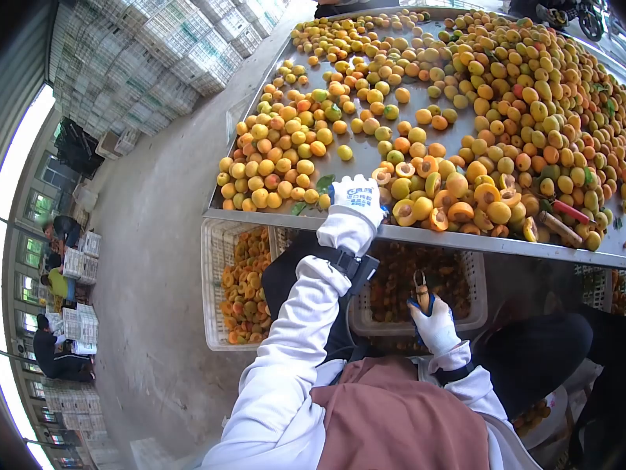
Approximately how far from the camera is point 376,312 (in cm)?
73.2

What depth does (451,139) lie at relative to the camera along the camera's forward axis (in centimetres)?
47.9

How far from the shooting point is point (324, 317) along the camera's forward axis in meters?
0.35

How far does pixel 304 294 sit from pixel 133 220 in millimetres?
2237

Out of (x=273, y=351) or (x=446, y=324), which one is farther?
(x=446, y=324)

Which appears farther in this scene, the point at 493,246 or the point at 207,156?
the point at 207,156

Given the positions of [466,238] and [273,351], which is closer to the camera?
[273,351]

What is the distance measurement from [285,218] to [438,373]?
44.9cm

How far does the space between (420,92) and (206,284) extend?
0.96 metres

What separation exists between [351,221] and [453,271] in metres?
0.49

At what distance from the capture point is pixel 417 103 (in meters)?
0.54

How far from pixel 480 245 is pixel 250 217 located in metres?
0.51

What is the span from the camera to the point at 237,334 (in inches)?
30.45

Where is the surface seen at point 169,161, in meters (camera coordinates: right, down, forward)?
(-1.273, -0.643, 1.764)

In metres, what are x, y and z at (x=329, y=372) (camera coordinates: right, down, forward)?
(0.031, 0.282, 0.433)

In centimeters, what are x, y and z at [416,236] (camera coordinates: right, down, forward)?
(18.5, 0.3, 40.1)

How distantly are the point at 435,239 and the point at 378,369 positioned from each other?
10.44 inches

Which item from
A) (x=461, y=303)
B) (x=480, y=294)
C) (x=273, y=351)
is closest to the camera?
(x=273, y=351)

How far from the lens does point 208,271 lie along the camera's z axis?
867 millimetres

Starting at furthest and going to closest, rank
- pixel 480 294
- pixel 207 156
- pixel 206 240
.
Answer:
pixel 207 156, pixel 206 240, pixel 480 294

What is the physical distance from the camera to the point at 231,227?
1.01m

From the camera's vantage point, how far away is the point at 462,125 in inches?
18.60

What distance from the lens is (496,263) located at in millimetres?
622
